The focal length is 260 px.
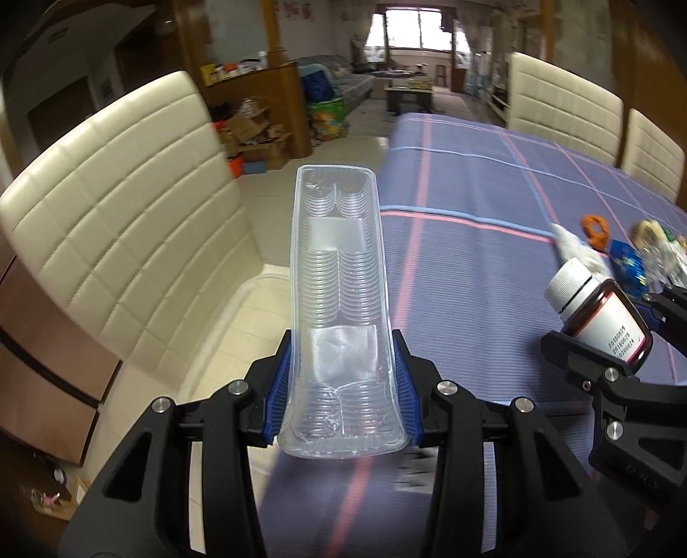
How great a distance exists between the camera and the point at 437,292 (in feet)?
0.590

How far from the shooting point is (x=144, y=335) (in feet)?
1.078

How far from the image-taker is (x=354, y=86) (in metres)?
3.062

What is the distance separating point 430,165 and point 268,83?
6.937 feet

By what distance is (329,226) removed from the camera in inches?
6.62

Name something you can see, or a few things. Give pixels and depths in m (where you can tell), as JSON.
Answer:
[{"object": "cream chair", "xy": [117, 240], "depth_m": 0.274}, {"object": "long clear plastic tray", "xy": [339, 274]}, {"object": "table", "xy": [494, 257], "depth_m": 0.195}]

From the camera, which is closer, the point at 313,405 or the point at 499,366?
the point at 313,405

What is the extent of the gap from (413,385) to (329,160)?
2.260 metres

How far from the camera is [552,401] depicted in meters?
0.113

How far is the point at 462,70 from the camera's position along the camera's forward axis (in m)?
3.888

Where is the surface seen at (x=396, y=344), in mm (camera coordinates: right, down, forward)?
(23, 29, 108)

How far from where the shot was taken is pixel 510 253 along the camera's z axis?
0.646 ft

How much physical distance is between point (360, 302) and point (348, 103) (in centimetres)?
360.0

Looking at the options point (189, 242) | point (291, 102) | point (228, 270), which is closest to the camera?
point (189, 242)

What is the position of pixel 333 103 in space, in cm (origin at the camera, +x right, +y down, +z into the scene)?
(-8.1, -168.1, 220.0)

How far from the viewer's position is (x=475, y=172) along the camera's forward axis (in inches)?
11.48

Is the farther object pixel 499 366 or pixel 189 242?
pixel 189 242

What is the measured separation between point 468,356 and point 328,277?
0.324 ft
